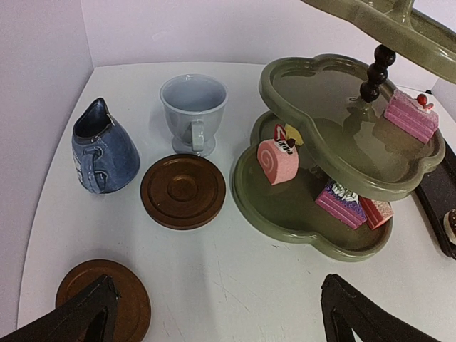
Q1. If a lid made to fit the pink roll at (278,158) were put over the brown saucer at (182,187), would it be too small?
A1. Yes

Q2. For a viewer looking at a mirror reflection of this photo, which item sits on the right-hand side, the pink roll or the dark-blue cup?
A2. The dark-blue cup

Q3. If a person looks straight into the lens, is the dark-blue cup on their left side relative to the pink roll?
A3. No

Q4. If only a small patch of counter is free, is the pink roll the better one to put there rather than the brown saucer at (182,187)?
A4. Yes

